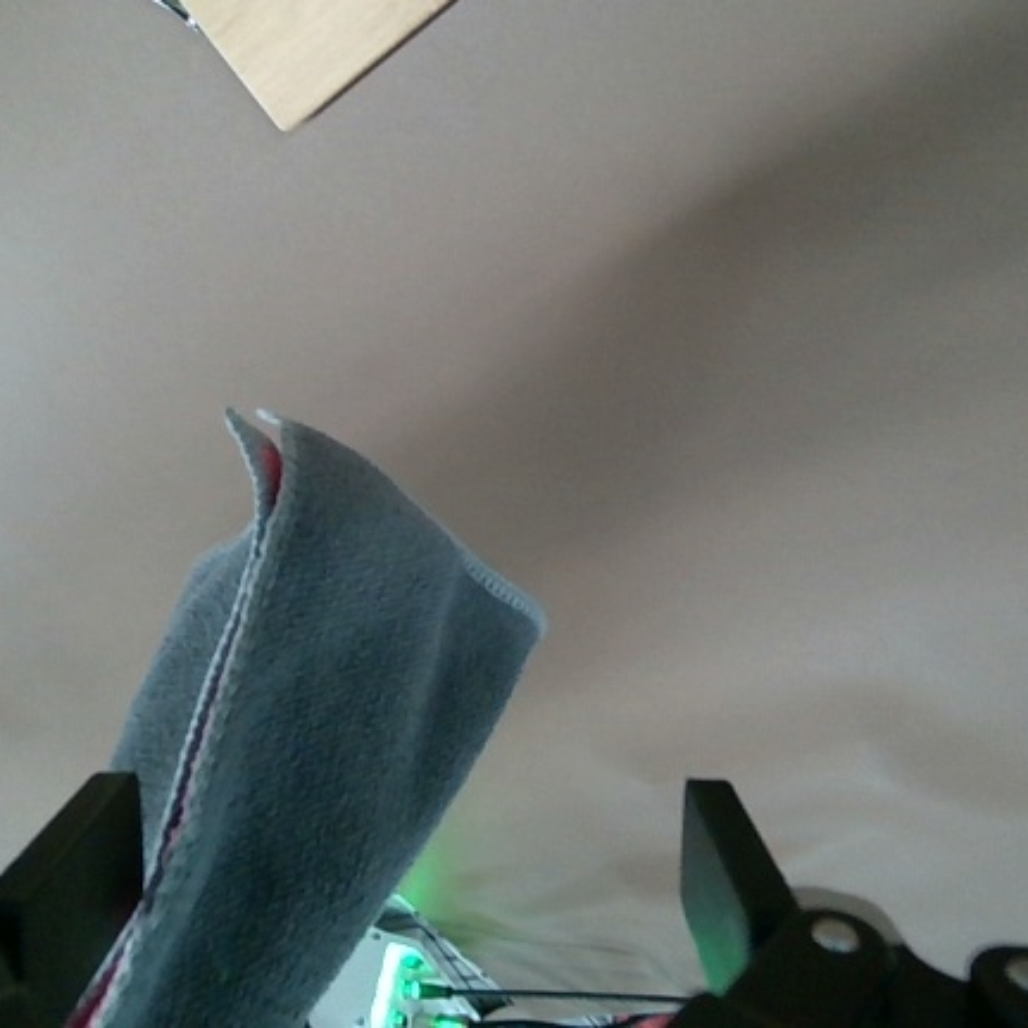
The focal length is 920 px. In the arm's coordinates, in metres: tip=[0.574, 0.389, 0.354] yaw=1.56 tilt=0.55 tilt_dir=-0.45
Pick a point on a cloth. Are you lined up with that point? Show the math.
Cloth: at (324, 693)
Going straight down, the gripper lands at: (475, 639)
Error right in the image: about -0.021 m
Error up in the image: about 0.011 m, after correcting for the viewing angle (in raw pixels, the point is below the landing spot)
Image right, in the arm's axes = (cos(yaw), sin(yaw)) = (cos(1.56), sin(1.56)) = (0.011, 1.000)
Image up, in the arm's axes = (-sin(yaw), cos(yaw)) = (-1.000, 0.011)
Move = error right * image right + error up * image up = -0.021 * (0.011, 1.000) + 0.011 * (-1.000, 0.011) = (-0.011, -0.021) m
Goal = tip + move = (0.574, 0.389) + (-0.011, -0.021) = (0.563, 0.368) m
Distance to move = sqrt((-0.011)^2 + (-0.021)^2) = 0.024 m
Lined up (within 0.02 m)? 0.024 >= 0.02, so no
